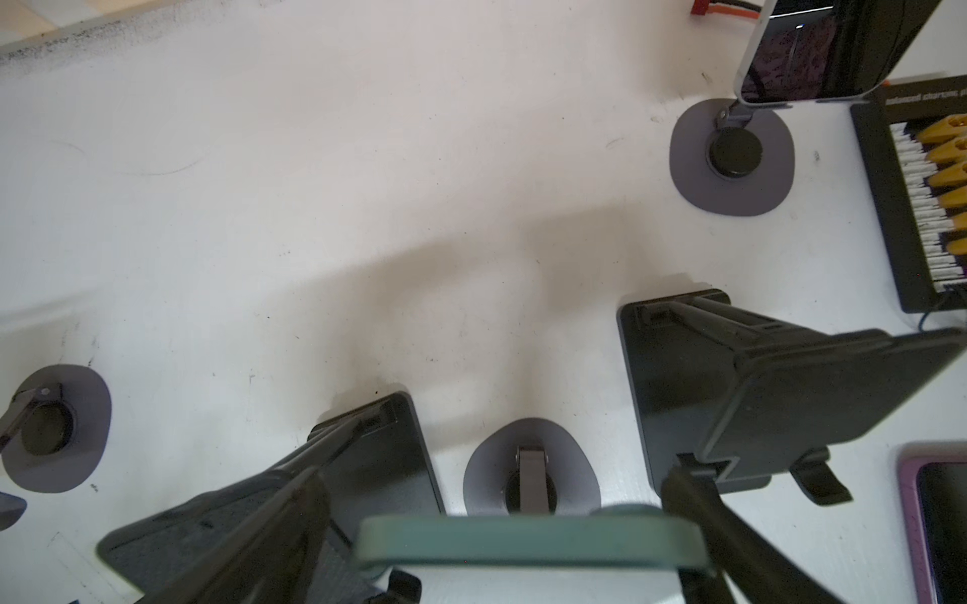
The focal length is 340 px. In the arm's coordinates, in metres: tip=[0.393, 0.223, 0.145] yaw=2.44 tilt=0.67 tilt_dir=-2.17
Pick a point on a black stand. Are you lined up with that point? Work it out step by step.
Black stand: at (750, 391)
Spot straight below the gripper: (491, 486)
Error right in the picture: about 0.083 m
Error up in the picture: about 0.023 m
Picture right, in the arm's axes = (cos(yaw), sin(yaw)) = (cos(2.44), sin(2.44)) = (-0.764, 0.645)
Picture up, in the arm's axes = (-sin(yaw), cos(yaw)) = (-0.645, -0.764)
Move = error right * picture right + error up * picture up = 0.083 * (-0.764, 0.645) + 0.023 * (-0.645, -0.764) = (-0.078, 0.036) m
Target = tip + move = (0.393, 0.223) + (-0.078, 0.036) = (0.315, 0.259) m
Distance to move = sqrt((-0.078)^2 + 0.036^2) = 0.086 m
Lined up (within 0.02 m)? 0.086 >= 0.02, so no
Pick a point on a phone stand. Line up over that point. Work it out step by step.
Phone stand: at (733, 152)
Spot straight below the gripper: (491, 486)
Error right in the picture: about 0.157 m
Error up in the picture: about 0.164 m
Picture right, in the arm's axes = (cos(yaw), sin(yaw)) = (cos(2.44), sin(2.44)) = (-0.764, 0.645)
Picture up, in the arm's axes = (-sin(yaw), cos(yaw)) = (-0.645, -0.764)
Move = error right * picture right + error up * picture up = 0.157 * (-0.764, 0.645) + 0.164 * (-0.645, -0.764) = (-0.226, -0.024) m
Target = tip + move = (0.393, 0.223) + (-0.226, -0.024) = (0.167, 0.199) m
Distance to move = sqrt((-0.226)^2 + (-0.024)^2) = 0.227 m
Already lined up (within 0.02 m)? 0.227 >= 0.02, so no
